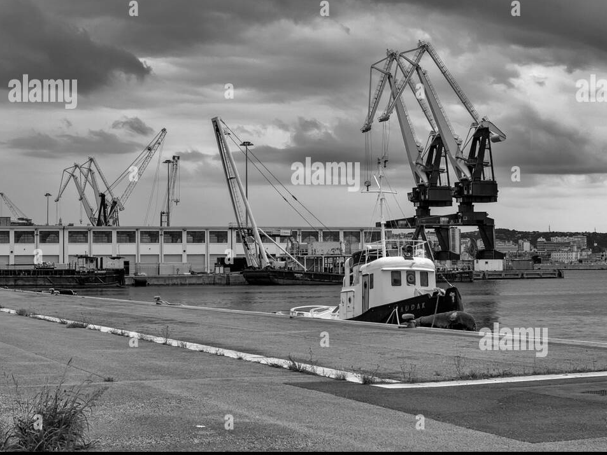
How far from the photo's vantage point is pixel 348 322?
106ft

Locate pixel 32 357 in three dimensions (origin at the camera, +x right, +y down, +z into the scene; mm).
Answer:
(-6264, 3021, 19638)

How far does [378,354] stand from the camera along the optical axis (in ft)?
69.5

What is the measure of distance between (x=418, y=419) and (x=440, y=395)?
289 centimetres

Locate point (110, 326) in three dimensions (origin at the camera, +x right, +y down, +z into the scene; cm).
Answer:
(-685, 351, 3003)

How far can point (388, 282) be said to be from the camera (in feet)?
134

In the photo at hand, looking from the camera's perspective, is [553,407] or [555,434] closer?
[555,434]

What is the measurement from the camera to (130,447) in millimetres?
9810

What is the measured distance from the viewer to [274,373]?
17.1 m

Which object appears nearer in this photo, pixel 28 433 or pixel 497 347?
pixel 28 433

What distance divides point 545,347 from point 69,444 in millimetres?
15306

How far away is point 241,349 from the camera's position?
72.4 feet

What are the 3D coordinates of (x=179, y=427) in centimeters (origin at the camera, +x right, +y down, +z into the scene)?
(-160, 260, 1097)

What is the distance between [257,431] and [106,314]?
28.0 meters

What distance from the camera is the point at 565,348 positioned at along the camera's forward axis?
2183 centimetres

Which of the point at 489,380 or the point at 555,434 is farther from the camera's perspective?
the point at 489,380

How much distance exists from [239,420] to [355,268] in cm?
3379

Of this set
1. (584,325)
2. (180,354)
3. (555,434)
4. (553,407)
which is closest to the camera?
(555,434)

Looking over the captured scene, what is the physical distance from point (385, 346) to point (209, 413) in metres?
11.8

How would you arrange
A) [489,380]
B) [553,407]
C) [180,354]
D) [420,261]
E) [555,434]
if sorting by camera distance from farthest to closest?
[420,261]
[180,354]
[489,380]
[553,407]
[555,434]

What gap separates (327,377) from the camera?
16550 millimetres

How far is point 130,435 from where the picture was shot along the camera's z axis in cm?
1055
